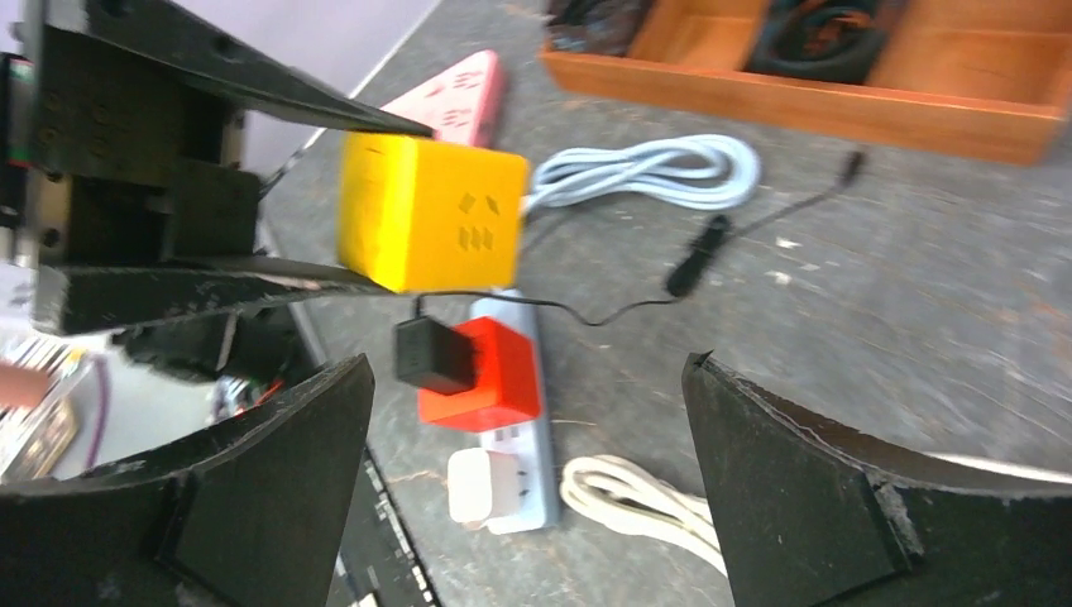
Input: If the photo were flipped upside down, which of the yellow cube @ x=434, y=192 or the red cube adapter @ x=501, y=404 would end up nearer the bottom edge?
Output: The yellow cube
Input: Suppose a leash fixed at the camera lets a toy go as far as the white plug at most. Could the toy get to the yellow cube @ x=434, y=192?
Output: Yes
